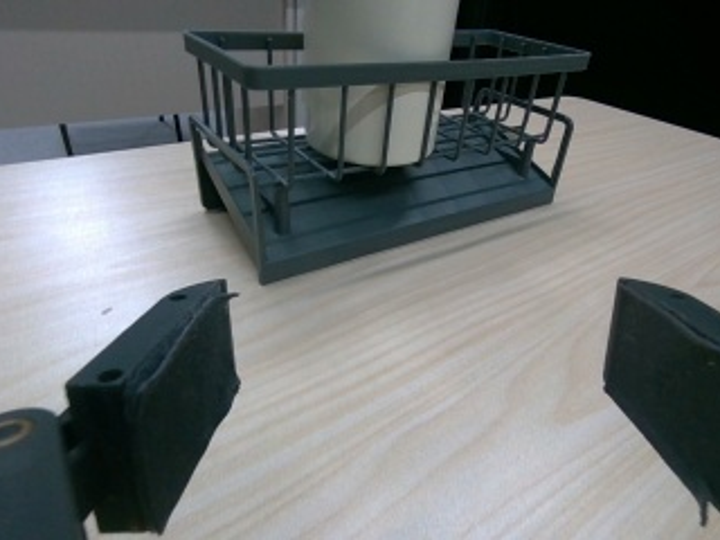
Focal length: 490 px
Please identify which of point <316, 140> and point <381, 392> is nearest the camera. Answer: Looks like point <381, 392>.
Please identify which of the tumbler near <381, 32> and point <176, 30> is nearest the camera. Answer: Looks like the tumbler near <381, 32>.
Please identify which of point <354, 426> and point <275, 313> is nearest the camera. Answer: Looks like point <354, 426>.
Please identify which of the basket near <379, 136> and point <538, 349> is nearest the camera. Answer: Looks like point <538, 349>.
So how far away from us is point <97, 268> in this picture (cm)? Answer: Roughly 24.9 cm from the viewpoint.
If you measured straight from the basket near <379, 136> to the tumbler near <381, 32> with a ruler, what would you get (cm)? Answer: That's roughly 4.9 cm.
